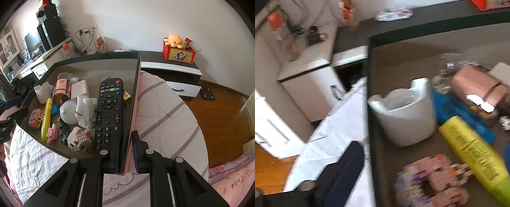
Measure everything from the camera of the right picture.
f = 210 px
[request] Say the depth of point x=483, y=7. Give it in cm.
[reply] Seen from the camera, point x=483, y=7 lies at a depth of 91.0 cm.
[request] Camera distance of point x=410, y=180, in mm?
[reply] Along the camera's viewing axis, point x=410, y=180 is 158 mm out.
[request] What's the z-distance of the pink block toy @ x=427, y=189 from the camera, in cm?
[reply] Seen from the camera, the pink block toy @ x=427, y=189 lies at a depth of 16.0 cm.
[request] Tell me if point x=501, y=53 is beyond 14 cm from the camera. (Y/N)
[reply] Y
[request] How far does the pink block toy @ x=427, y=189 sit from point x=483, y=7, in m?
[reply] In the real scene, point x=483, y=7 and the pink block toy @ x=427, y=189 are separated by 1.067 m, point to point.
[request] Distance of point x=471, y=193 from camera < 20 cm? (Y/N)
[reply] Y
